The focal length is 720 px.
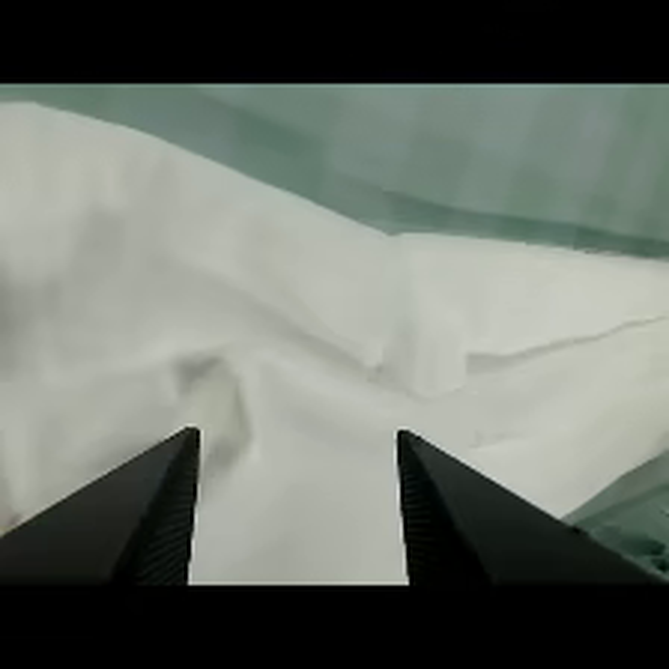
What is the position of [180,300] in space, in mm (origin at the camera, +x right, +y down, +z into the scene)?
(-40, -14, 218)

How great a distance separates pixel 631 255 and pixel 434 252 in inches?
7.82

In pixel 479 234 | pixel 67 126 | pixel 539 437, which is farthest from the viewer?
pixel 539 437

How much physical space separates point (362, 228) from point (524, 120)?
10.0 centimetres

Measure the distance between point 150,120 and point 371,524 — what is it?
0.23 m

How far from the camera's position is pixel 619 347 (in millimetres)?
478

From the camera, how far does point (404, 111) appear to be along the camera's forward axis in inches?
10.03

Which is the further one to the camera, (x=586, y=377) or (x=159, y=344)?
(x=586, y=377)

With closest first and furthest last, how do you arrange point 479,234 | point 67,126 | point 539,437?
1. point 67,126
2. point 479,234
3. point 539,437

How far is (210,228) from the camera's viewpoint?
0.709 feet

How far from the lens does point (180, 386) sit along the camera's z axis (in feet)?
0.76

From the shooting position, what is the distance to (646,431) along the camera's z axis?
0.59m

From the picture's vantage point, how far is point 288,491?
29.2 cm

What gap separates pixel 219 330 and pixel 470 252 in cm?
13.4

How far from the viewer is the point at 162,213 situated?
0.20 metres

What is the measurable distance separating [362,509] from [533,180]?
17.1 cm

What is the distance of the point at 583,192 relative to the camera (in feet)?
1.20

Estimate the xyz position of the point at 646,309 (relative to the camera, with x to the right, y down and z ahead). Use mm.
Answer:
(226, -25, 484)

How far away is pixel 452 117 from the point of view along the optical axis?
0.898 feet

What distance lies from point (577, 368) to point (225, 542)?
266 millimetres

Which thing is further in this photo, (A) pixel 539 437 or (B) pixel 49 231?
(A) pixel 539 437

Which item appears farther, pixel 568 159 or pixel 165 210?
pixel 568 159

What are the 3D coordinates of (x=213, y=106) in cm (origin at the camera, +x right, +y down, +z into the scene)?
(-2.8, -6.8, 20.2)
